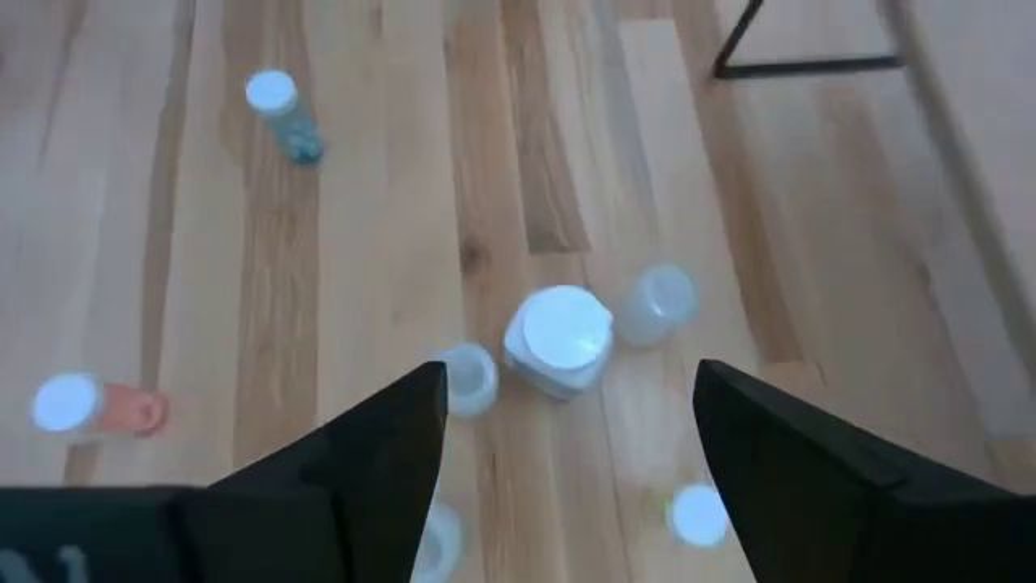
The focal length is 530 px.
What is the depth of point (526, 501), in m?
0.290
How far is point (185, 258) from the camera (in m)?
0.323
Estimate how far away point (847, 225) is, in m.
0.354
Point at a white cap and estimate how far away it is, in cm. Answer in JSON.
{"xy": [70, 395], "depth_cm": 23.6}
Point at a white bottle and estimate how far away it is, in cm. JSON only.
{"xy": [559, 329], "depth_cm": 23.7}
